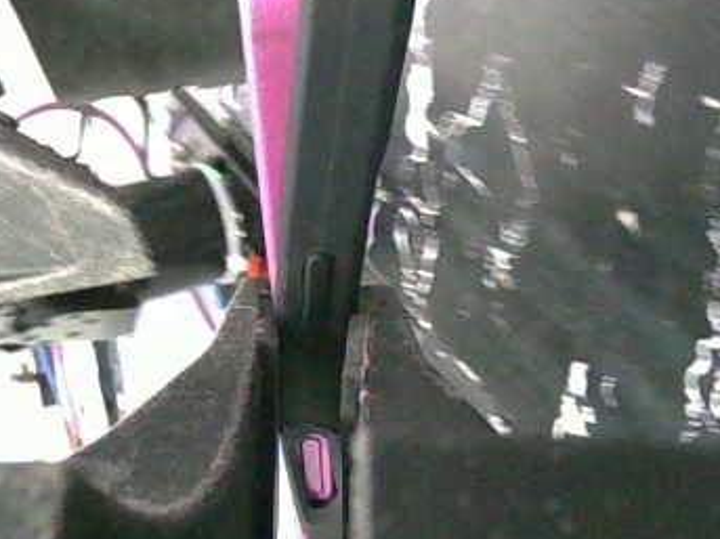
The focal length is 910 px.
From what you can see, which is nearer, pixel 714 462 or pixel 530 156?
pixel 714 462

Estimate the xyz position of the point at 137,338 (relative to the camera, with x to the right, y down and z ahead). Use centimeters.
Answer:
(-19.6, 6.0, 81.2)

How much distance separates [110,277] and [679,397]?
0.160 m

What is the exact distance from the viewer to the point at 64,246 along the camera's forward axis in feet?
0.427

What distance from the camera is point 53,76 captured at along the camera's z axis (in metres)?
0.213

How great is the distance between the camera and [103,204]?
0.415 ft

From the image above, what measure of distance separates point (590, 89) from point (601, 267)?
0.049 metres

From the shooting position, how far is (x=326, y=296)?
114 millimetres

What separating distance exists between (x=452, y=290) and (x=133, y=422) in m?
0.236

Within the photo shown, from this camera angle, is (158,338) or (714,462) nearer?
(714,462)

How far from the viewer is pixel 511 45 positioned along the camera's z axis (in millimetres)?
255

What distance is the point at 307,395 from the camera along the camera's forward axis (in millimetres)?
123

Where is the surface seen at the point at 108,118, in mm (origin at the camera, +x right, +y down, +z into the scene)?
(-165, -99, 591)

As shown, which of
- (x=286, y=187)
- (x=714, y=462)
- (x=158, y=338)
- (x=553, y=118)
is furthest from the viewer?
(x=158, y=338)

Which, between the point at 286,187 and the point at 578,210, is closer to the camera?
the point at 286,187

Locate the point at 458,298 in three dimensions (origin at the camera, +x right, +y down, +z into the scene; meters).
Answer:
(0.034, 0.010, 0.318)

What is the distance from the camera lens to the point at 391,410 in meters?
0.091

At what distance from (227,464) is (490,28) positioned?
208 millimetres

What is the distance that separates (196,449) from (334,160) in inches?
1.43

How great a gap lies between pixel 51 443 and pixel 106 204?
4.460ft

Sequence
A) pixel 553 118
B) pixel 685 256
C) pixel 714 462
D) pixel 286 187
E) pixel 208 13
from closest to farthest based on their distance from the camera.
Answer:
pixel 714 462, pixel 286 187, pixel 208 13, pixel 685 256, pixel 553 118

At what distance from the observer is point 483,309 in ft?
1.002

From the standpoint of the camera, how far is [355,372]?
10.5cm
